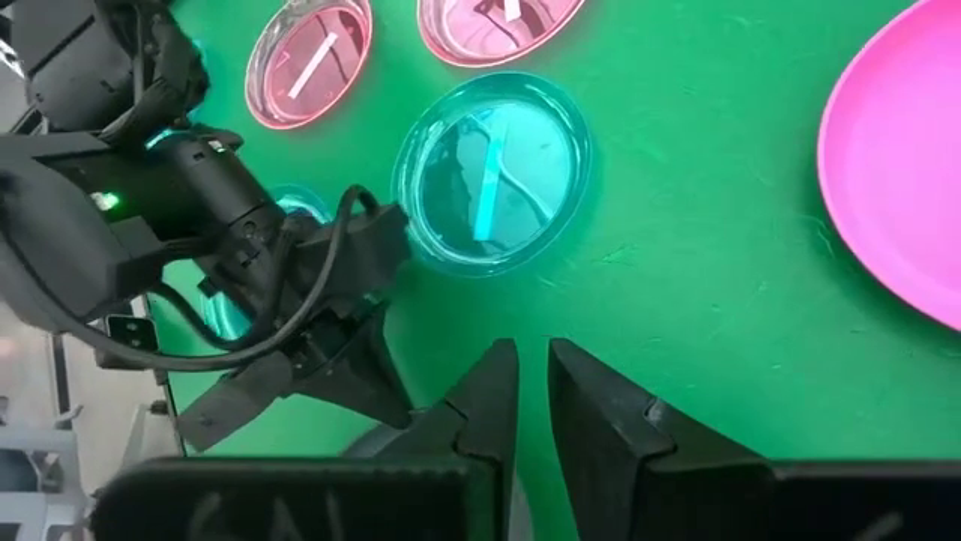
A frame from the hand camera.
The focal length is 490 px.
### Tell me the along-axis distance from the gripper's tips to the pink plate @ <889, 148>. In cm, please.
about 16.0 centimeters

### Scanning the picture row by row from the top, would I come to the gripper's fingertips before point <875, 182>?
no

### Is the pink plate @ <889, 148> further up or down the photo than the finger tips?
up

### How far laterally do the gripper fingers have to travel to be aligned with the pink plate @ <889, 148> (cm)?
20.0 centimeters right

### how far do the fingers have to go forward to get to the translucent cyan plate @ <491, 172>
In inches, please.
about 10.5 inches

